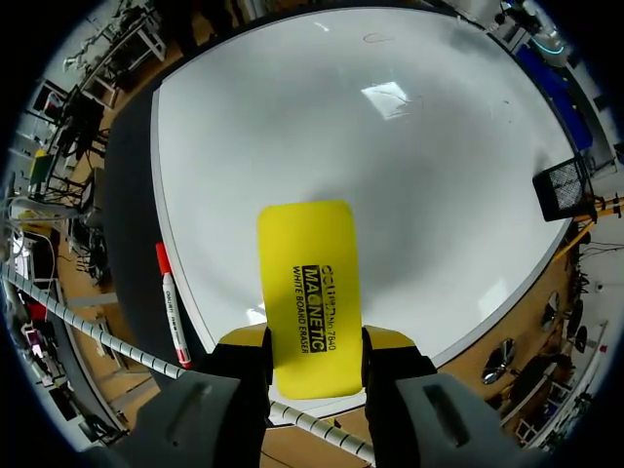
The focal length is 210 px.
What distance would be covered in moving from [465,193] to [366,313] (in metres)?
0.163

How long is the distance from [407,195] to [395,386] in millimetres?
165

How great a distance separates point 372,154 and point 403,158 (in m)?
0.031

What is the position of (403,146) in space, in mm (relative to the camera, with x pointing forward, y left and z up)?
(182, -88, 94)

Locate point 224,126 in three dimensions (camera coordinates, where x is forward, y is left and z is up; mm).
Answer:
(197, 108, 132)

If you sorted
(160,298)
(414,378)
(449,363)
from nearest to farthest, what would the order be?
(414,378)
(449,363)
(160,298)

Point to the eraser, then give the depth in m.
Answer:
(311, 292), 0.096 m

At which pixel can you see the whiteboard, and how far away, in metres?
[390, 166], 0.181 metres

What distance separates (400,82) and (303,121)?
14.1cm

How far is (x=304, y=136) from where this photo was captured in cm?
18.9

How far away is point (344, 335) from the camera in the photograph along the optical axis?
0.094 m

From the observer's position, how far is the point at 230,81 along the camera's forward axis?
205 millimetres

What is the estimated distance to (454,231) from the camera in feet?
0.566

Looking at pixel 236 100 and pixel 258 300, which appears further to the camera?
pixel 236 100

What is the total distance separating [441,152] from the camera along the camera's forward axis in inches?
7.05

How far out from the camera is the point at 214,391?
48 mm

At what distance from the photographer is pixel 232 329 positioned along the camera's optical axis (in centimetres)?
17.9

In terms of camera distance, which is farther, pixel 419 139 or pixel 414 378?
pixel 419 139

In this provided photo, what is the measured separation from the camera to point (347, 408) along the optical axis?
0.166 metres
